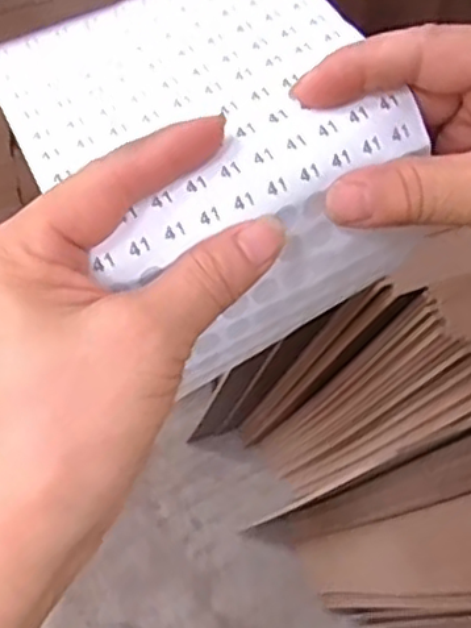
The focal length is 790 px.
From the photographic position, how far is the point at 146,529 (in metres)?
0.746

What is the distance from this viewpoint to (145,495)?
760 millimetres

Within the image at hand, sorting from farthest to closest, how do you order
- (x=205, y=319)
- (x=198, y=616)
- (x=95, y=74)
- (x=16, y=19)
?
(x=198, y=616)
(x=16, y=19)
(x=95, y=74)
(x=205, y=319)

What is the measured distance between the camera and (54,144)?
262mm

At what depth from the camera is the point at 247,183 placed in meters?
0.251

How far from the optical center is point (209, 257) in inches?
9.26

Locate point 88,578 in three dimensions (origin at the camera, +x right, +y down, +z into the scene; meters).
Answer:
(-0.129, 0.229, 0.717)

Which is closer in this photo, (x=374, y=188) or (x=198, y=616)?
(x=374, y=188)

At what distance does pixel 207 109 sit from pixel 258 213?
1.69 inches

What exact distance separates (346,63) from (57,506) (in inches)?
6.20

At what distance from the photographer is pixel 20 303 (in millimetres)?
213

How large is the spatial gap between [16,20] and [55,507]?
0.418m

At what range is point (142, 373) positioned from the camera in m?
0.211

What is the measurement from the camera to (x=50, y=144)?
26.2cm

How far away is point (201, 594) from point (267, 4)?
0.549 metres

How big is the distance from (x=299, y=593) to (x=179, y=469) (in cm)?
15.5

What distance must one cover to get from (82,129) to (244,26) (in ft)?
0.240

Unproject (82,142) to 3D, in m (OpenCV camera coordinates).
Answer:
(-0.051, -0.057, 0.261)

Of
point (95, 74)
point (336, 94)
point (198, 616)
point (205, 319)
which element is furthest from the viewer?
point (198, 616)

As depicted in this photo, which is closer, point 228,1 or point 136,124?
point 136,124

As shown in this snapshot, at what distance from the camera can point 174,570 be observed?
0.724 meters

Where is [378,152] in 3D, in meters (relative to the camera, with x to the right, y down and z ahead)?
(0.047, -0.054, 0.261)

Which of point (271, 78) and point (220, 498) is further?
point (220, 498)
